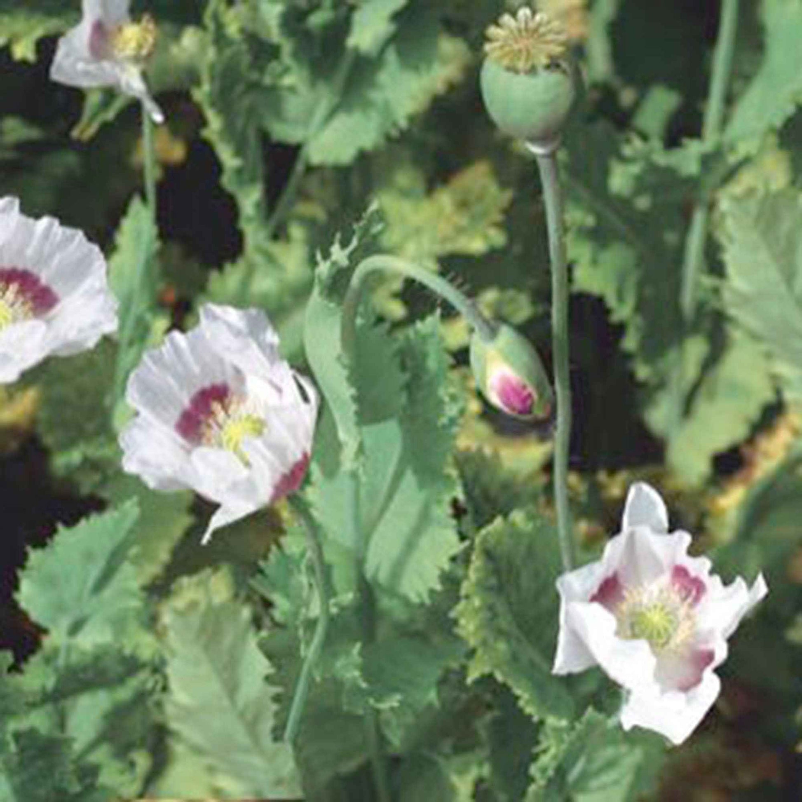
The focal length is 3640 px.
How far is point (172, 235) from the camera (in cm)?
196.9
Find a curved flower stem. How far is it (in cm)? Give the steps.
Position in the image: (558, 340)
Endpoints: (552, 148), (568, 568)
Size in the image = sqrt((568 - 552)^2 + (568 - 148)^2) = 420 px
True size ≈ 16.0 cm
Distance from the camera = focal length * true size / size in the image = 3640 * 16.0 / 420 = 138.7 cm
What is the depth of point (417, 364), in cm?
151.1
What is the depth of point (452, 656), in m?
1.551
